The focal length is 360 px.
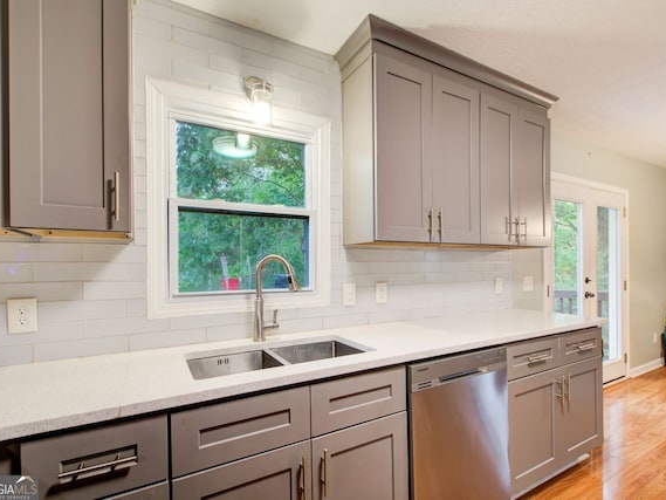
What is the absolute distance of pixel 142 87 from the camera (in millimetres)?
1606

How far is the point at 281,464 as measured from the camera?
1205 mm

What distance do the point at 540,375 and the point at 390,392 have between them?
3.38 ft

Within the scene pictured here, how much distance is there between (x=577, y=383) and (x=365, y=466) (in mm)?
1548

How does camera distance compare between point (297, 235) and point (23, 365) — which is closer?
point (23, 365)

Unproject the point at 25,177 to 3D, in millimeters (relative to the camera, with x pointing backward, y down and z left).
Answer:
(-1076, -216, 916)

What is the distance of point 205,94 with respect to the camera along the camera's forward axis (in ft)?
5.68

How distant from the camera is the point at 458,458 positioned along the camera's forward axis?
5.23ft

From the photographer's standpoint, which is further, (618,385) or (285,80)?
(618,385)

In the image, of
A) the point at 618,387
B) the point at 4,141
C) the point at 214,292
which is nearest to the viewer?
the point at 4,141

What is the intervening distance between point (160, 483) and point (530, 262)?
9.76 ft

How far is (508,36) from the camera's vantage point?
1918mm

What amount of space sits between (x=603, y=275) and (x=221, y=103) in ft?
13.5

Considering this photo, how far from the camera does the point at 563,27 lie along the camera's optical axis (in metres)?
1.83

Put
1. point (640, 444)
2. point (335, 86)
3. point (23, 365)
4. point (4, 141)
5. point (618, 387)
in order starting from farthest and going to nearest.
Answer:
1. point (618, 387)
2. point (640, 444)
3. point (335, 86)
4. point (23, 365)
5. point (4, 141)

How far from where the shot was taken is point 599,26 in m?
1.81

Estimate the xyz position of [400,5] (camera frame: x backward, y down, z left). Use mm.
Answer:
(-1681, -1161, -324)

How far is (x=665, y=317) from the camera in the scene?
4.42 meters

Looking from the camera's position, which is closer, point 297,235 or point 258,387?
point 258,387

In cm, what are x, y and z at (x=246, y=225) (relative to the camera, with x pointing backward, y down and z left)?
(-188, -13, 45)

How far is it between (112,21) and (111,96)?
0.26m

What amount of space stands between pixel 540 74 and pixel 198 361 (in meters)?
2.67

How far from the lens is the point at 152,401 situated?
40.3 inches
